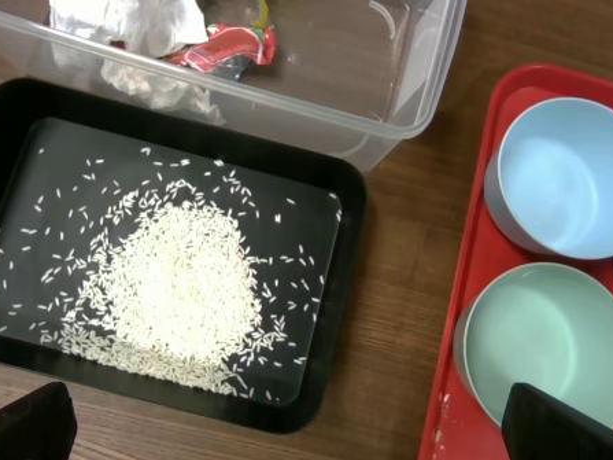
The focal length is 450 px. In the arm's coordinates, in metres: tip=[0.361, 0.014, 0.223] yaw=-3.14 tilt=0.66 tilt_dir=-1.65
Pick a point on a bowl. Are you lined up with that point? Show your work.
Bowl: at (571, 177)
Going straight down, the gripper lands at: (271, 358)
Error right in the image: about 0.241 m
Error up in the image: about 0.145 m
Image right, in the arm's axes = (cos(yaw), sin(yaw)) = (cos(-3.14), sin(-3.14)) = (-1.000, -0.002)
Image up, in the arm's axes = (-sin(yaw), cos(yaw)) = (0.002, -1.000)
Move = error right * image right + error up * image up = 0.241 * (-1.000, -0.002) + 0.145 * (0.002, -1.000) = (-0.241, -0.145) m
Goal = tip + move = (0.361, 0.014) + (-0.241, -0.145) = (0.120, -0.131) m
Distance to move = sqrt((-0.241)^2 + (-0.145)^2) = 0.281 m
Lined up (within 0.02 m)? 0.281 >= 0.02, so no
